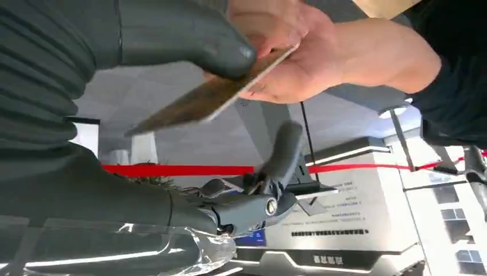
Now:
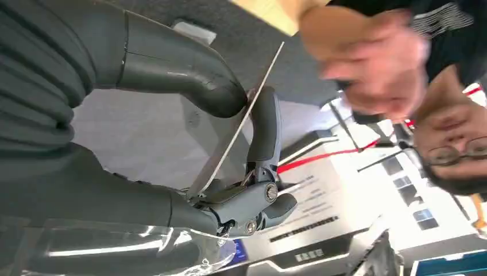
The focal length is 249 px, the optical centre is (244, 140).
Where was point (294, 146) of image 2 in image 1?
[338, 148]
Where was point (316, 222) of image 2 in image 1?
[343, 230]
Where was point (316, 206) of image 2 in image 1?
[348, 214]
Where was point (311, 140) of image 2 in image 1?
[359, 146]
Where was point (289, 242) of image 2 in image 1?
[310, 242]
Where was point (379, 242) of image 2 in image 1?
[410, 272]
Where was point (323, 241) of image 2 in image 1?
[345, 251]
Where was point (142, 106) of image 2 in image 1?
[198, 75]
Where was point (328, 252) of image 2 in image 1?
[348, 263]
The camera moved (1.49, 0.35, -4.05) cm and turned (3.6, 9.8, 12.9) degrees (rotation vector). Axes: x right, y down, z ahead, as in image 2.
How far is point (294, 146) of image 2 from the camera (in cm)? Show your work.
In image 1: (338, 148)
Lens distortion: small
Without the rotation = (338, 148) rotated by (-3.6, -9.8, -12.9) degrees = (293, 147)
Parallax in x = 293 − 294 = -1 px, too small to triangulate
Depth ≈ 605.8 cm
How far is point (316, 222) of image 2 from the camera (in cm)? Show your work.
In image 1: (343, 230)
Lens distortion: small
Without the rotation = (343, 230) rotated by (-3.6, -9.8, -12.9) degrees = (317, 223)
Parallax in x = 317 − 316 = 1 px, too small to triangulate
Depth ≈ 567.3 cm
